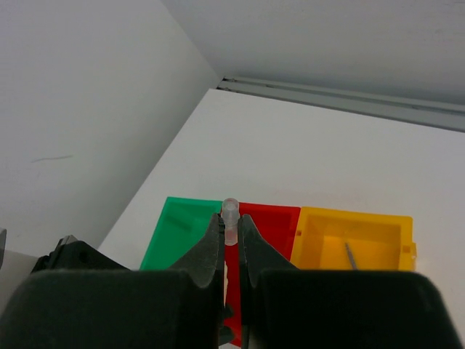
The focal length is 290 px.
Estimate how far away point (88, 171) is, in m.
0.691
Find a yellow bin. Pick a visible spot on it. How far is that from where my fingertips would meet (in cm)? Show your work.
Where the fingertips would meet: pixel (232, 221), depth: about 14.9 cm
Yellow bin: pixel (378, 240), depth: about 34.6 cm
Forward = object depth - fingertip depth = 34.6 - 14.9 = 19.7 cm
Right of the fingertips: about 17.6 cm
Down from the fingertips: about 5.4 cm
Distance = sqrt(forward^2 + right^2 + down^2) = sqrt(19.7^2 + 17.6^2 + 5.4^2) = 27.0 cm
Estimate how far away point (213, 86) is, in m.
0.862
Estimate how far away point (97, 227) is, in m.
0.752
